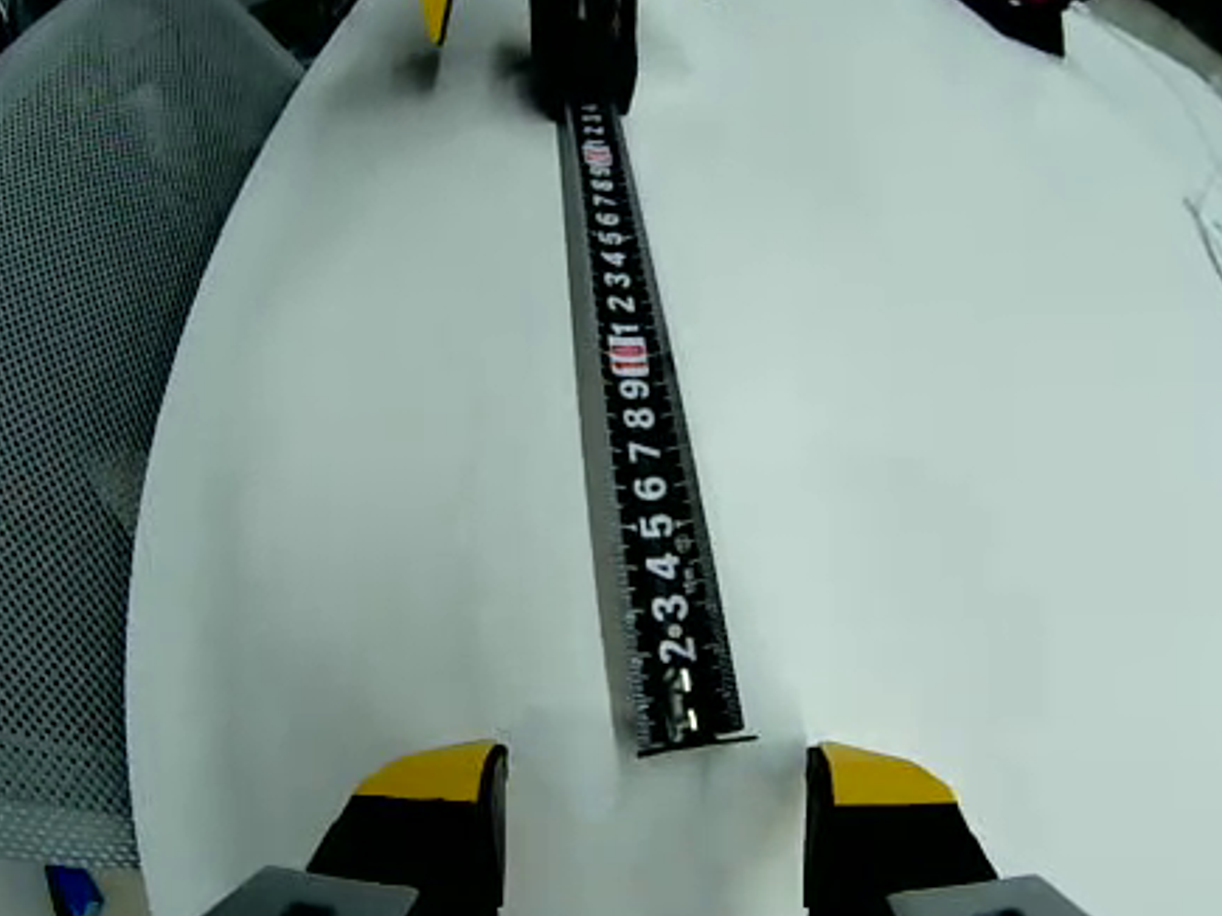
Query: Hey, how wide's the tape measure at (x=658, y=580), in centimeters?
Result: About 2.6 cm.
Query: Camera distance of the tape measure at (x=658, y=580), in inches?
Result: It's 5.5 in away.
